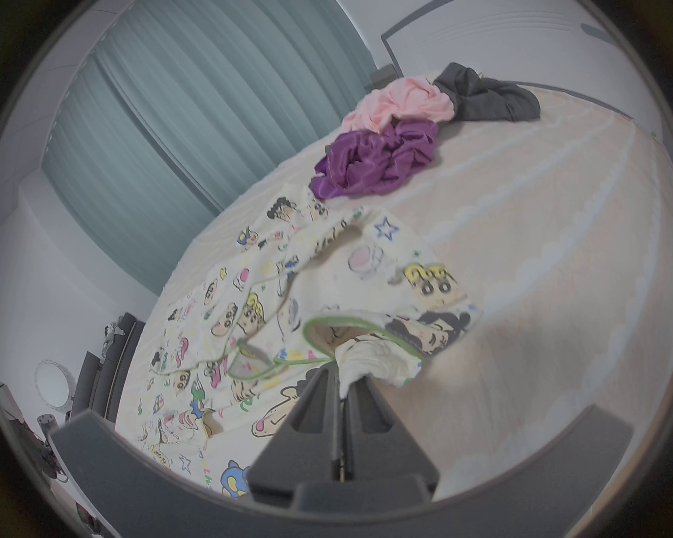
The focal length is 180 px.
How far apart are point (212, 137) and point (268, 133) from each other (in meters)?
0.444

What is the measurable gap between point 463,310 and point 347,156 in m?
0.238

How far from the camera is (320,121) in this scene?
114.5 cm

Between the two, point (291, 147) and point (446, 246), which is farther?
point (291, 147)

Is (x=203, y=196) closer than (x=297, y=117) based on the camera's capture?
No

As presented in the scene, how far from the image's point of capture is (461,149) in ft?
0.675

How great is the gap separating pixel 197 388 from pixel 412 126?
45.1 cm

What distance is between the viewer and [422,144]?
181 mm

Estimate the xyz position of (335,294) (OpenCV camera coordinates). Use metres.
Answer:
(0.000, 0.022, 0.156)

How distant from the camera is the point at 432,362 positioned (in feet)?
0.295

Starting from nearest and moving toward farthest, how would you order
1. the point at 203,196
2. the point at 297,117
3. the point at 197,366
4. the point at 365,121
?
the point at 197,366
the point at 365,121
the point at 297,117
the point at 203,196

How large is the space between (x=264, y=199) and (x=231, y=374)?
0.561m

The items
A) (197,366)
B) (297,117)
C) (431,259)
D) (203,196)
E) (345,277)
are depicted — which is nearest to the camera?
(431,259)

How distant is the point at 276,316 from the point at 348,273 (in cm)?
8.6

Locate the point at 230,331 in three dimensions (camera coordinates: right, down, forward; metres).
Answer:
(-0.132, 0.077, 0.200)

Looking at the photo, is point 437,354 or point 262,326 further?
point 262,326

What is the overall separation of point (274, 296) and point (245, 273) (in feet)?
0.374

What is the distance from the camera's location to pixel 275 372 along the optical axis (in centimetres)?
13.7

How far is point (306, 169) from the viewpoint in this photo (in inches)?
21.13

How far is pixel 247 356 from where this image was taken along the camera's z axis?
156 millimetres

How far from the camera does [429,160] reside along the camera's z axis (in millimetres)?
206

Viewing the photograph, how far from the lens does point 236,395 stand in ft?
0.434

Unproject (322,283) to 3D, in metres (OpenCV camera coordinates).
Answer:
(-0.012, 0.013, 0.170)
